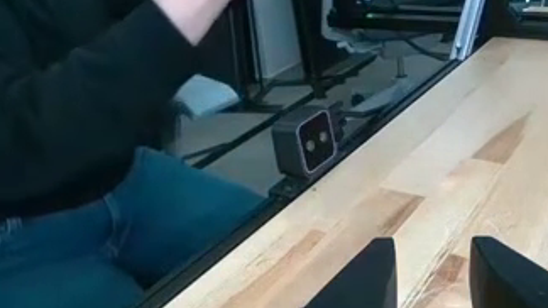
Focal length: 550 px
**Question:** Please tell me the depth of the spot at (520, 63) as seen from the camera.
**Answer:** 25.9 inches

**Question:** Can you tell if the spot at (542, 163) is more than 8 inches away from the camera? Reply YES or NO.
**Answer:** YES

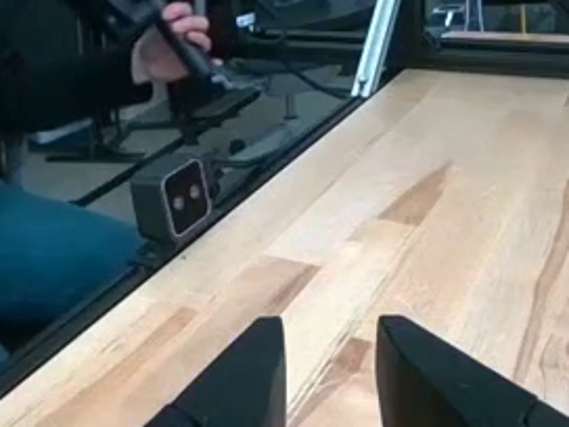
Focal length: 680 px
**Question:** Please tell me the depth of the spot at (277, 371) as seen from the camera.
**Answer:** 3.3 inches

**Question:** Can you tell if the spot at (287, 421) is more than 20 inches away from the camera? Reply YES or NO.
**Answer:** NO

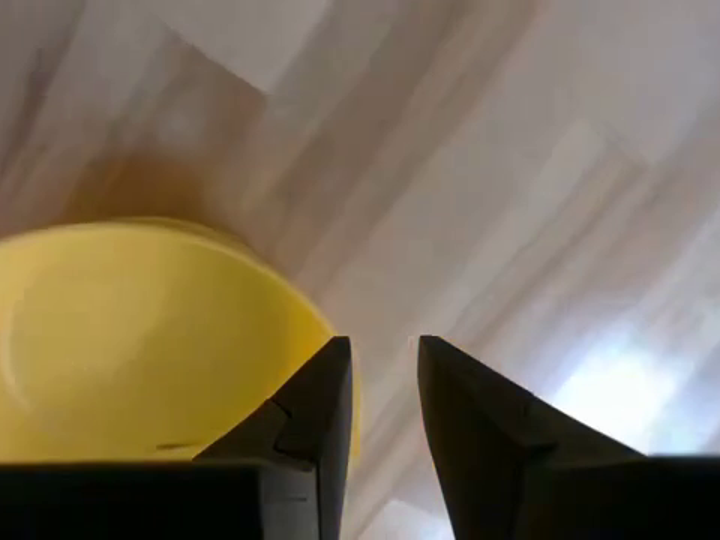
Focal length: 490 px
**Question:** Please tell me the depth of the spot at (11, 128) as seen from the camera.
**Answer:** 5.1 inches

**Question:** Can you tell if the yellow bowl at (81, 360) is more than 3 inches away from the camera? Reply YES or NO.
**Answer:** YES

